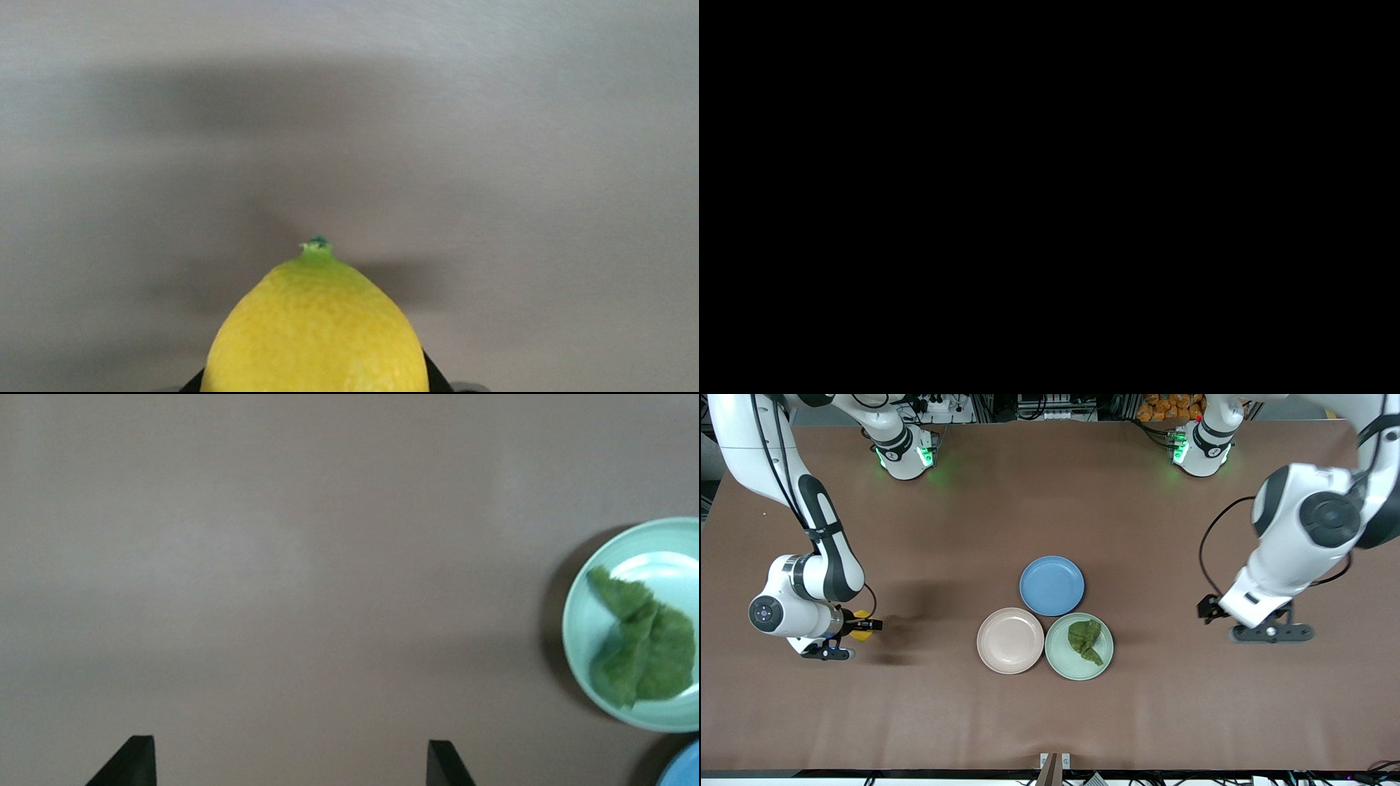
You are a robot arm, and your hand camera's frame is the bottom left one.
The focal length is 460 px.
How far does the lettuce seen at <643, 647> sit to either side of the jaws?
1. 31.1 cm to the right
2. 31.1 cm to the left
1
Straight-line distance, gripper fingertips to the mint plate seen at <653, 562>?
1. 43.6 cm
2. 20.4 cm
1
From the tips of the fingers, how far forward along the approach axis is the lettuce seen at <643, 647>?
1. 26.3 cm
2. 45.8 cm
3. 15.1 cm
1
